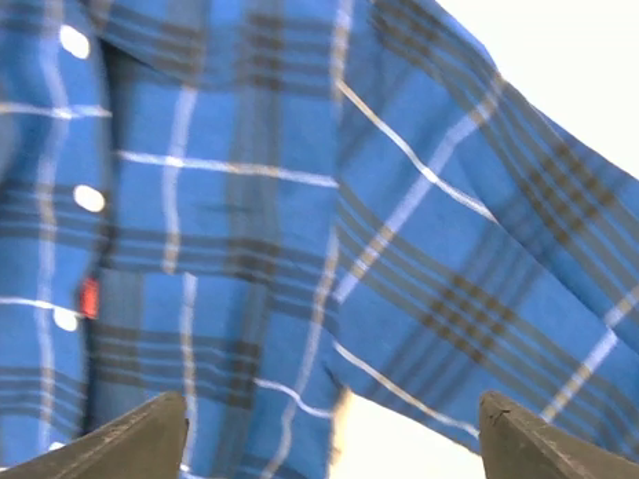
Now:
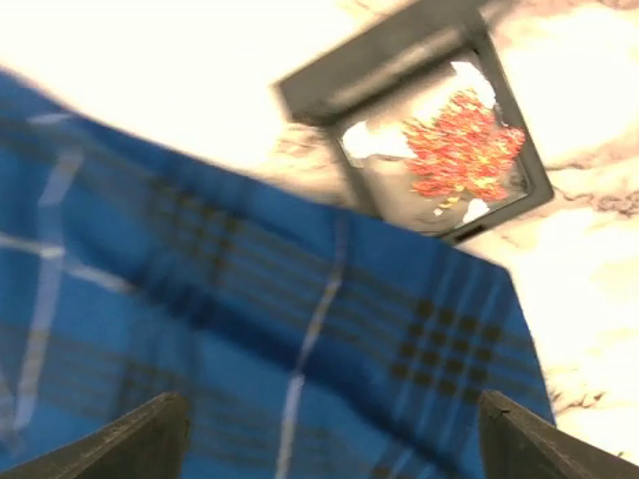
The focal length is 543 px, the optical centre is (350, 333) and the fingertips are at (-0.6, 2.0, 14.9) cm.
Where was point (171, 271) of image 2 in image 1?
[526, 218]
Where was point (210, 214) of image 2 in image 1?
[591, 185]
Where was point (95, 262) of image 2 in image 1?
[465, 188]
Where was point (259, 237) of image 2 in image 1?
[623, 216]
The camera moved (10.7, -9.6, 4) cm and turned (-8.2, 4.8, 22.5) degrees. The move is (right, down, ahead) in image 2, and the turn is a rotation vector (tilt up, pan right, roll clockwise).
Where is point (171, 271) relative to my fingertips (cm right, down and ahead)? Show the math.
Match in image 1: (526, 218)
Lens distortion: small
Without the rotation = (526, 218) rotated by (8.2, -4.8, -22.5) degrees = (412, 86)
Shift in x = 412 - 171 = 241 px
Pixels from centre = 412 - 350 = 62 px
Depth = (focal length * move right - pixels from centre * move ahead) / shift = (543 * 10.7 - 62 * 4) / 241 = (5810.1 - 248) / 241 = 5562.1 / 241 = 23.1 cm
Right of the camera = (x - centre x) * depth / focal length = (171 - 350) * 23.1 / 543 = -7.6 cm
Down from the camera = (y - centre y) * depth / focal length = (271 - 333) * 23.1 / 543 = -2.6 cm
Offset = (right, down, depth) - fingertips = (-7.6, -2.6, 23.1) - (-0.6, 2.0, 14.9) = (-7.0, -4.6, 8.2) cm
Would closing now pinch that exact spot? no
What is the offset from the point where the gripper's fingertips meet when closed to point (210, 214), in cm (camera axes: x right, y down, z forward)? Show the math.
Match in image 1: (591, 185)
Lens distortion: small
Without the rotation = (591, 185) rotated by (8.2, -4.8, -22.5) degrees = (461, 28)
Shift in x = 461 - 210 = 251 px
Pixels from centre = 461 - 350 = 111 px
Depth = (focal length * move right - pixels from centre * move ahead) / shift = (543 * 10.7 - 111 * 4) / 251 = (5810.1 - 444) / 251 = 5366.1 / 251 = 21.4 cm
Right of the camera = (x - centre x) * depth / focal length = (210 - 350) * 21.4 / 543 = -5.5 cm
Down from the camera = (y - centre y) * depth / focal length = (214 - 333) * 21.4 / 543 = -4.7 cm
Offset = (right, down, depth) - fingertips = (-5.5, -4.7, 21.4) - (-0.6, 2.0, 14.9) = (-4.9, -6.7, 6.5) cm
Would closing now pinch that exact spot? no
